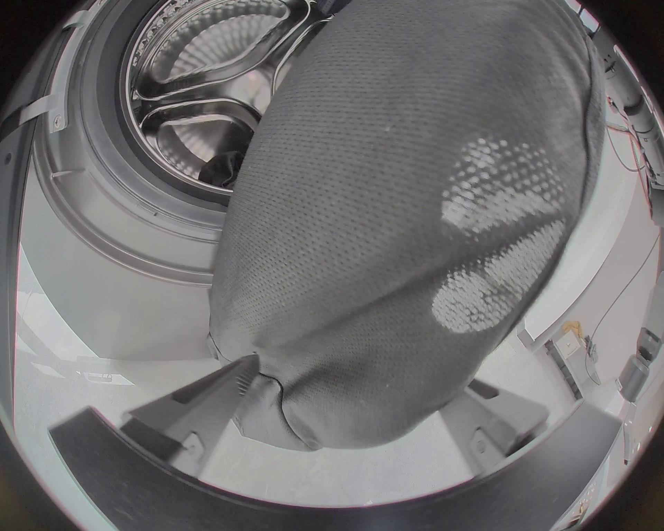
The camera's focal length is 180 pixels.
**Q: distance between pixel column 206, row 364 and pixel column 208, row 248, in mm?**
About 282mm

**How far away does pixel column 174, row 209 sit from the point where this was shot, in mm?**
About 121mm

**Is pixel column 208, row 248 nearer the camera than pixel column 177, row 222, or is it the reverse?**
Pixel column 177, row 222

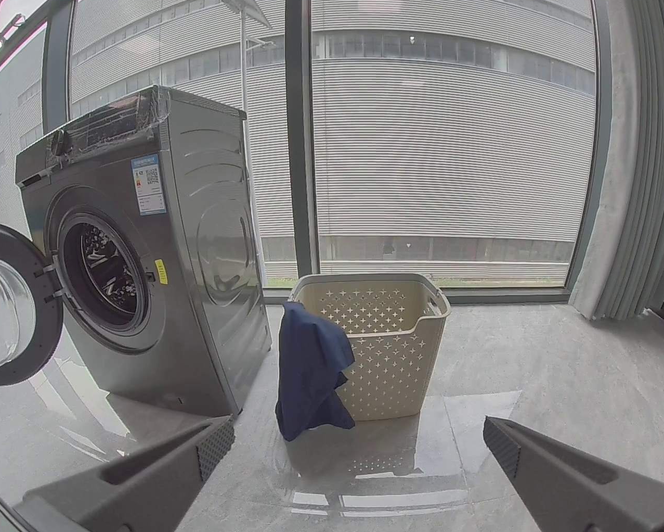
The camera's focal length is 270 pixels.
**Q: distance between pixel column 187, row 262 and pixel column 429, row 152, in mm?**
About 1063mm

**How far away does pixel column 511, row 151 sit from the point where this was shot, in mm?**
About 1060mm

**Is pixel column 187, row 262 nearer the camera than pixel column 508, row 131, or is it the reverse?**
Pixel column 187, row 262

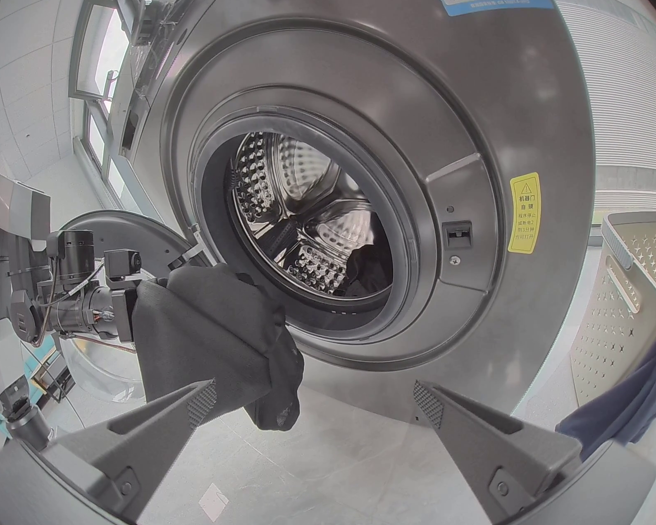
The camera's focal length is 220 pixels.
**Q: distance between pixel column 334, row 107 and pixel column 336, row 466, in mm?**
About 619mm

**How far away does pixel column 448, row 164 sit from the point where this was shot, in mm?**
About 124mm

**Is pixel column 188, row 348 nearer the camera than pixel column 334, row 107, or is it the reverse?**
Pixel column 334, row 107

